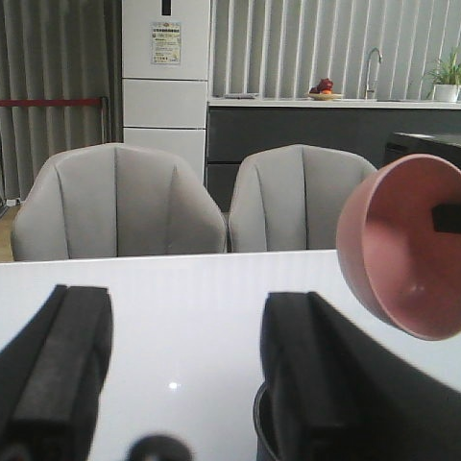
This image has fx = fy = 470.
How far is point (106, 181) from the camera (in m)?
1.163
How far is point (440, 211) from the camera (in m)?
0.377
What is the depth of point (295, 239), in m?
1.254
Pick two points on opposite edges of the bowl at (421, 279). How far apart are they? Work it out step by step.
Real size ≈ 12.7 cm
Edge pixels: (391, 163), (440, 339)
Size in pixels = √((440 - 391)² + (339 - 163)²) = 183 px
